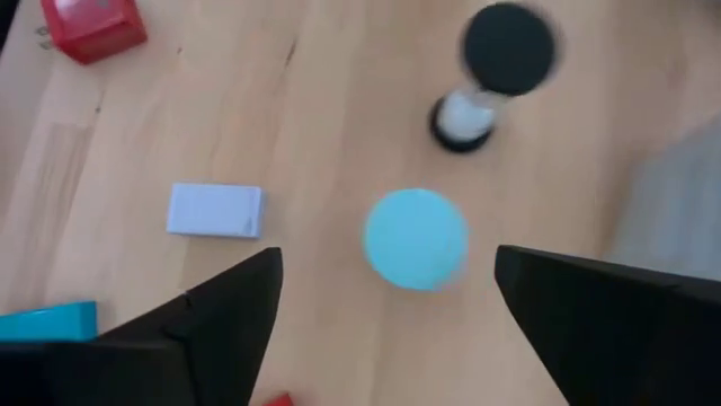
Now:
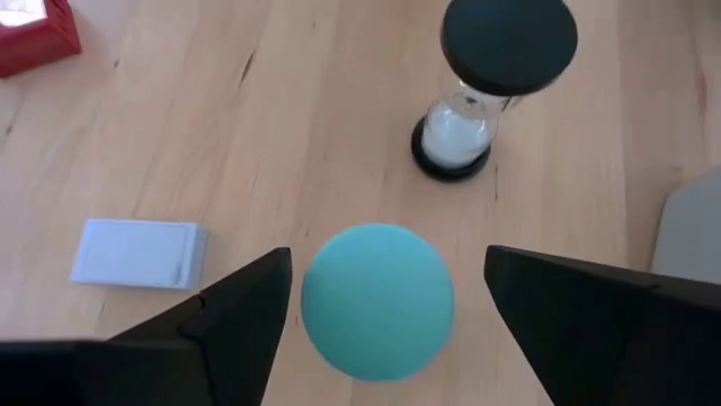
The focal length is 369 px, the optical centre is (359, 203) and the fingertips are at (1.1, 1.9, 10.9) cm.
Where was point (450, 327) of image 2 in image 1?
[458, 263]
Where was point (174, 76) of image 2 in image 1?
[228, 61]
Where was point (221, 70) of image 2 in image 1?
[266, 57]
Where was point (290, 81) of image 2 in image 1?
[327, 68]
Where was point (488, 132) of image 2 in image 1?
[493, 115]
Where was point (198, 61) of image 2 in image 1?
[247, 49]
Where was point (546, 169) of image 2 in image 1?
[540, 144]
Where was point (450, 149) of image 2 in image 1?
[461, 128]
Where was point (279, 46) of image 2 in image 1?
[317, 37]
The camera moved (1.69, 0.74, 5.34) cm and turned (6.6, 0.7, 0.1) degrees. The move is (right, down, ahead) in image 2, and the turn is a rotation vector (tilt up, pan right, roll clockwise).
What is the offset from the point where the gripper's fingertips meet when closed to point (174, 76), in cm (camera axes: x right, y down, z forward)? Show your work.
Match in image 1: (228, 61)
Lens distortion: small
Corrected for the turn = (228, 61) rotated by (-6.6, -0.7, -0.1) degrees = (228, 108)
Disparity in x = 228 - 174 = 54 px
Pixels from centre = 228 - 359 = -131 px
Depth = (focal length × move right - pixels from centre × move ahead) / disparity = (369 × 1.69 - (-131) × 5.34) / 54 = (623.61 - (-699.54)) / 54 = 1323.15 / 54 = 24.5 cm
Right of the camera ≈ -12.5 cm
Down from the camera ≈ -8.5 cm
Offset = (right, down, depth) - fingertips = (-12.5, -8.5, 24.5) - (1.1, 1.9, 10.9) = (-13.6, -10.4, 13.6) cm
If I closed now, would that point be between the fingertips? no
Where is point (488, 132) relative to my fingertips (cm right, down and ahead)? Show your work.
Match in image 1: (493, 115)
Lens distortion: small
Corrected for the turn = (493, 115) rotated by (-6.6, -0.7, -0.1) degrees = (485, 159)
Disparity in y = 159 - 132 = 27 px
Pixels from centre = 159 - 203 = -44 px
Depth = (focal length × move down - pixels from centre × move ahead) / disparity = (369 × 0.74 - (-44) × 5.34) / 27 = (273.06 - (-234.96)) / 27 = 508.02 / 27 = 18.8 cm
Right of the camera = (x - centre x) × depth / focal length = (488 - 359) × 18.8 / 369 = 6.6 cm
Down from the camera = (y - centre y) × depth / focal length = (132 - 203) × 18.8 / 369 = -3.6 cm
Offset = (right, down, depth) - fingertips = (6.6, -3.6, 18.8) - (1.1, 1.9, 10.9) = (5.5, -5.5, 7.9) cm
If I closed now, would that point be between the fingertips? no
